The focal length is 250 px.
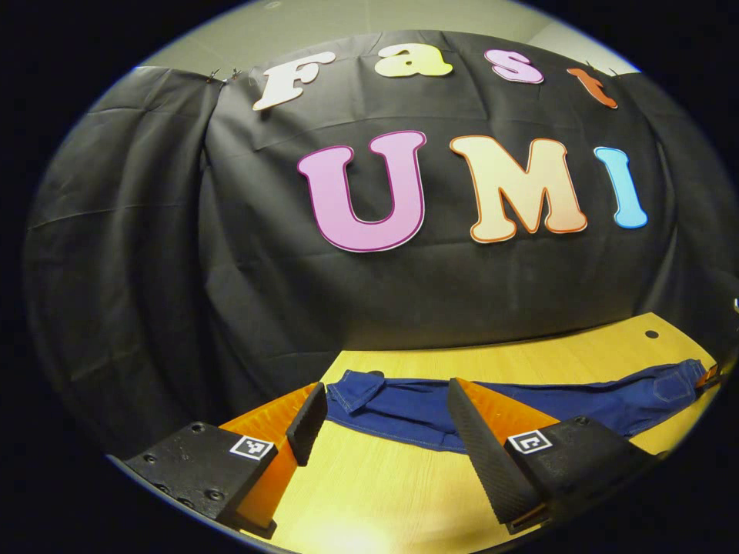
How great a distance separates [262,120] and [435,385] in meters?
0.98

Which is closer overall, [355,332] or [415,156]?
[415,156]

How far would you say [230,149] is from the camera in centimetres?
61.0

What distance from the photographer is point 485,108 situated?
1.446 ft

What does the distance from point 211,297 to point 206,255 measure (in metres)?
0.16

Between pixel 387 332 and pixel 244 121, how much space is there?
0.90 m

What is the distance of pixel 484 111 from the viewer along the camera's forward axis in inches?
17.44

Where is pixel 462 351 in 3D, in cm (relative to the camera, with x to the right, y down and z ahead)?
(25.6, 23.4, 62.0)

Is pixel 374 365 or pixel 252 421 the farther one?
pixel 374 365

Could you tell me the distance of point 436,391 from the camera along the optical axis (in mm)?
501

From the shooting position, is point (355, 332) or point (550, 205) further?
point (355, 332)

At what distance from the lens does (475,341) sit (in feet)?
1.99

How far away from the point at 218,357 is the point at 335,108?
3.243 feet

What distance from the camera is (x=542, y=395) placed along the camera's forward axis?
364mm

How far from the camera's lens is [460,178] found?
1.605 ft

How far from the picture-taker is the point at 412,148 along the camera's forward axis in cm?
47.0

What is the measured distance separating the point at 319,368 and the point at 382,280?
0.41m

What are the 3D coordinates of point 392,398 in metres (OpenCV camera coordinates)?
(0.049, 0.314, 0.498)

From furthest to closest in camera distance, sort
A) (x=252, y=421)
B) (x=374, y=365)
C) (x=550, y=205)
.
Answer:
(x=374, y=365), (x=550, y=205), (x=252, y=421)

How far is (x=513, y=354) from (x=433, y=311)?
262 millimetres

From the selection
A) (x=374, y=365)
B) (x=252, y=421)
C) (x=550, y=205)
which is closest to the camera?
(x=252, y=421)

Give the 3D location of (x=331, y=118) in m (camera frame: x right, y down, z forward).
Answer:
(-0.110, -0.485, 0.531)

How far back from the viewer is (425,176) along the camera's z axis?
504 mm
